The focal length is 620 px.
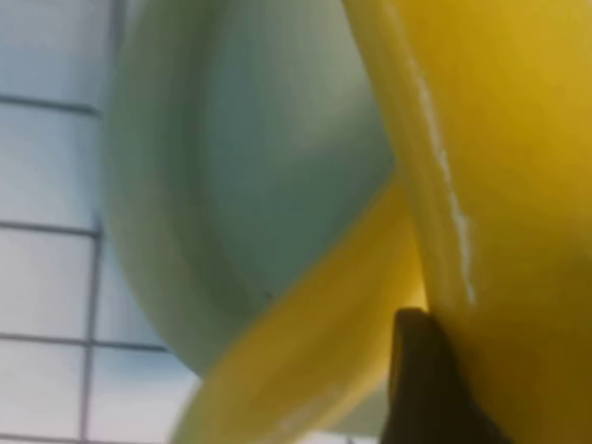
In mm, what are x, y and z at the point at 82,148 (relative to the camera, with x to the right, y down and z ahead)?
(-66, -23, 195)

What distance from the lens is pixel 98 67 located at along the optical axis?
189mm

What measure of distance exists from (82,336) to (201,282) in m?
0.046

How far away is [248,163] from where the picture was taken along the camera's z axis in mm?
198

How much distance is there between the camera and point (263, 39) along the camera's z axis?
0.188 m

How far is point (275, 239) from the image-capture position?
0.205 meters

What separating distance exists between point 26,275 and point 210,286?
0.060m

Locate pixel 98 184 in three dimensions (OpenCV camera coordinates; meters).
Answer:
(-0.063, -0.012, 0.199)

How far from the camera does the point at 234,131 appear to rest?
195mm

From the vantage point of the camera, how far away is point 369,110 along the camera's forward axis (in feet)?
0.644

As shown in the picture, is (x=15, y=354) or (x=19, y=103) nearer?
(x=19, y=103)

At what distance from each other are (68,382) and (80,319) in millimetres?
25

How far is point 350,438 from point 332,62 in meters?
0.133

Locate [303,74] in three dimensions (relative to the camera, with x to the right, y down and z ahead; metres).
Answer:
(0.002, -0.045, 0.192)

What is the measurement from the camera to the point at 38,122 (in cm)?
19.4

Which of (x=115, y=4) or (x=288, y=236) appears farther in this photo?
(x=288, y=236)

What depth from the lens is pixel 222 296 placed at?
0.686 feet

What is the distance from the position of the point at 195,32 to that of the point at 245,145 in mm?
36

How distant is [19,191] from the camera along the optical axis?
0.652ft

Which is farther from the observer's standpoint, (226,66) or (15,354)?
(15,354)

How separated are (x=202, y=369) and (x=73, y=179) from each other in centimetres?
7.4
